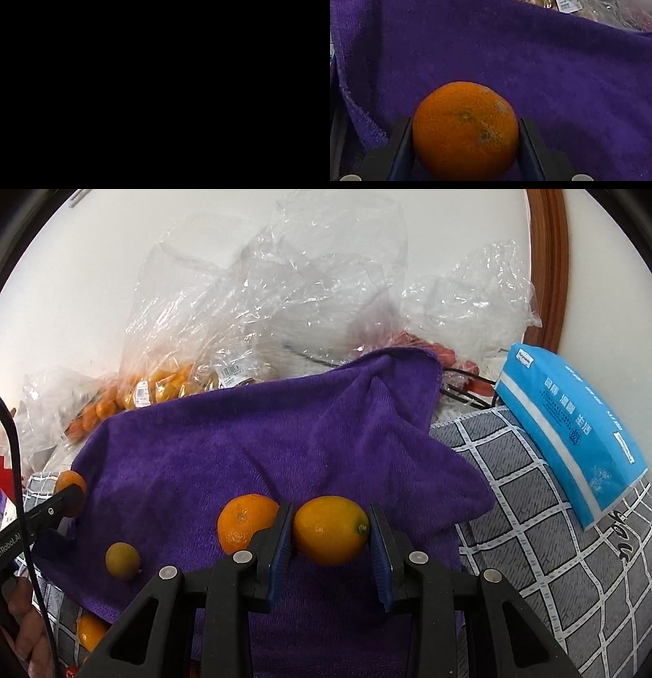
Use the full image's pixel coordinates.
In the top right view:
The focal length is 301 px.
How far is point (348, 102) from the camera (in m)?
0.12
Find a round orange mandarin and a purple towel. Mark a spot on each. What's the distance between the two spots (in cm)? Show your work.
Round orange mandarin: at (466, 132), depth ≈ 9.8 cm
Purple towel: at (520, 41), depth ≈ 23.0 cm
Offset in the image plane ≈ 5.4 cm
Depth offset = 23.0 − 9.8 = 13.2 cm
Straight-line distance = √(offset in the image plane² + depth offset²) = √(5.4² + 13.2²) = 14.3 cm
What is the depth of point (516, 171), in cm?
15.2
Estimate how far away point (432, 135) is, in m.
0.10
